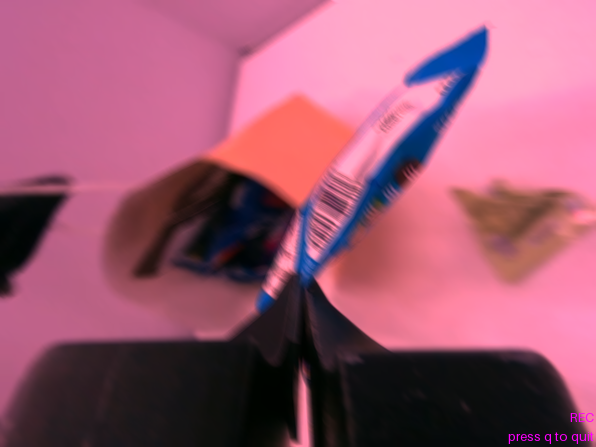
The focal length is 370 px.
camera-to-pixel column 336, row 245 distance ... 132 mm
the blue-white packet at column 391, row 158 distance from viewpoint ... 131 mm
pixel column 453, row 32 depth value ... 401 mm
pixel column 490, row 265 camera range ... 329 mm
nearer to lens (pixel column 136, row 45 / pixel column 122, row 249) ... Pixel column 122, row 249
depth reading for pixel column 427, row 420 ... 30 mm
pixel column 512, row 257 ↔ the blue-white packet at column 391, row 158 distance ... 237 mm
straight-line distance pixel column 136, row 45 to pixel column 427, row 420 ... 876 mm
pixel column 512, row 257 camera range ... 310 mm
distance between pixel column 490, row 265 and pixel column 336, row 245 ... 253 mm
